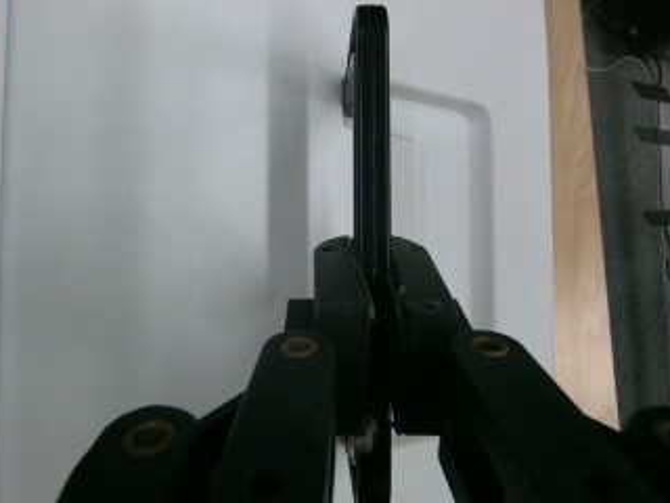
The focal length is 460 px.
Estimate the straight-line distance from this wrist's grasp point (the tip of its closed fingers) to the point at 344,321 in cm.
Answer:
3.6

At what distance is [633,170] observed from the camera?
4.407ft

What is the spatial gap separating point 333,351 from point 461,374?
1.9 cm

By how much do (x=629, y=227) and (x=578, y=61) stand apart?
1101mm

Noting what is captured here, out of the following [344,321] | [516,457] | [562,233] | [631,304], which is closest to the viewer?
[516,457]

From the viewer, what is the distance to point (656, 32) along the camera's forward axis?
133.7 centimetres

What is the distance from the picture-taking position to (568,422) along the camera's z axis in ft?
0.182

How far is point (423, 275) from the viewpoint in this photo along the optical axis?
90 millimetres

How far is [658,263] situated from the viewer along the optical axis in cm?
135.5

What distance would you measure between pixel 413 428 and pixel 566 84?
431 millimetres

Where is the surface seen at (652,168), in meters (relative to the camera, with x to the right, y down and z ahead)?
(0.958, -0.250, 1.374)

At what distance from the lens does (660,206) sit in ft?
4.520

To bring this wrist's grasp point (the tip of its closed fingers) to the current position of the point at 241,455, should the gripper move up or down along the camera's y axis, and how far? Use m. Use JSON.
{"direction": "down", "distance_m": 0.017}

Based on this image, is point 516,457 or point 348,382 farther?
point 348,382

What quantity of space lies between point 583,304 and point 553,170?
12.1 cm

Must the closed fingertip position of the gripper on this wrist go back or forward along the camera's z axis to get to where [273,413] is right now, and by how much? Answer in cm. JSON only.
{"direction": "back", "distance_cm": 5.5}

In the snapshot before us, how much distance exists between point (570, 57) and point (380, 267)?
42.9 centimetres

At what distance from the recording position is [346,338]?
7.8 cm

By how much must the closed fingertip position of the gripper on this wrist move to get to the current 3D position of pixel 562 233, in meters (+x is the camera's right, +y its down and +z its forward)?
(0.192, -0.022, 0.288)

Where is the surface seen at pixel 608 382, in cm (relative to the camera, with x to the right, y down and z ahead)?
(24.3, 11.6, 40.5)

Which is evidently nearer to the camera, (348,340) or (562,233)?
(348,340)

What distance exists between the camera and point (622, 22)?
4.511ft

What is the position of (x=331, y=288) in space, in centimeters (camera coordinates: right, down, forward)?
(-0.1, 0.7, 8.5)

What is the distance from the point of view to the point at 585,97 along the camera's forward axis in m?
0.424

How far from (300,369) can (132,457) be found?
0.079 feet

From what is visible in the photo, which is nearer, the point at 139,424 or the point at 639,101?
the point at 139,424

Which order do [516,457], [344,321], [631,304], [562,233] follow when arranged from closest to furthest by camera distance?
[516,457]
[344,321]
[562,233]
[631,304]
